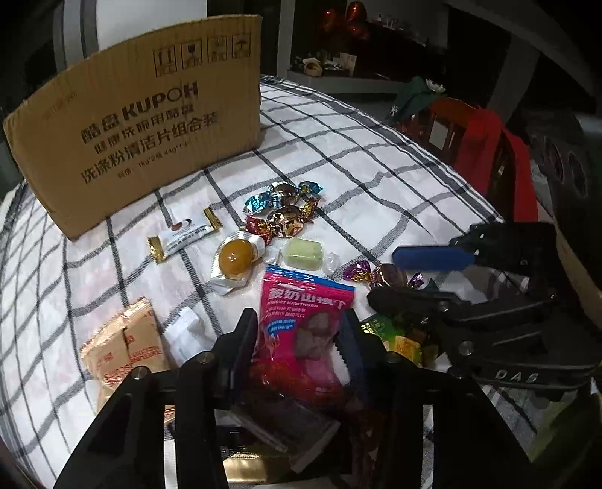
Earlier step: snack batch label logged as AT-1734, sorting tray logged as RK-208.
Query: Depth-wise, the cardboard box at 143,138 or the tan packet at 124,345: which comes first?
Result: The tan packet.
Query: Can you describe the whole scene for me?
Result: A table with a white and dark checked cloth holds a scatter of wrapped candies and snack packets, with a cardboard box standing at the back left. Black gripper fingers reach in from the bottom, and another black mechanical part with a blue tip comes in from the right. Behind the table there is a wooden chair with red fabric over it.
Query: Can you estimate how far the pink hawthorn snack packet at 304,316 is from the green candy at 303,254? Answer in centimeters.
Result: 4.8 centimetres.
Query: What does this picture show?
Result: It shows black gripper fingers over a checked tablecloth strewn with assorted wrapped sweets and snacks.
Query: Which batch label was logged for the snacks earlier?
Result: The snack batch label was logged as AT-1734.
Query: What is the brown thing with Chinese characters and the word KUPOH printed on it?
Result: It is a cardboard box.
